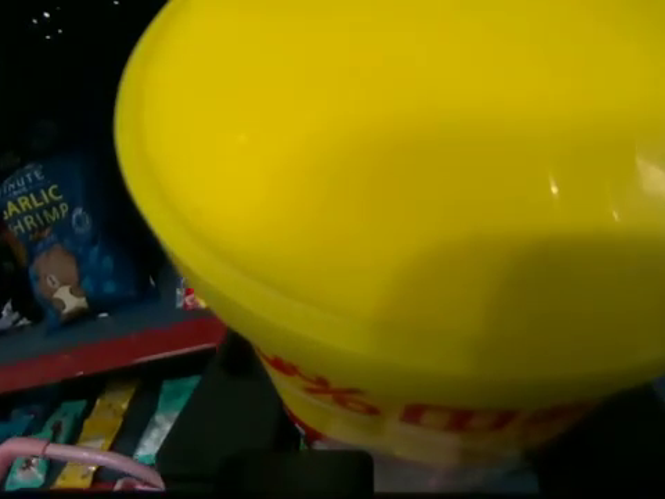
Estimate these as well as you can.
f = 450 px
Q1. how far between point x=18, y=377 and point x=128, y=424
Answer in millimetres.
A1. 413 mm.

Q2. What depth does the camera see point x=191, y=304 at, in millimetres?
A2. 556 mm.

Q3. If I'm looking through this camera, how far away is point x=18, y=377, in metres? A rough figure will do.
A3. 0.66 m.

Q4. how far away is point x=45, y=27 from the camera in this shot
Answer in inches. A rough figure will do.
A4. 26 in.

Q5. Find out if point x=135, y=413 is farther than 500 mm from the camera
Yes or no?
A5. Yes.

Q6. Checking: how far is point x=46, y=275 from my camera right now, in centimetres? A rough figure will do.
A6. 60 cm.

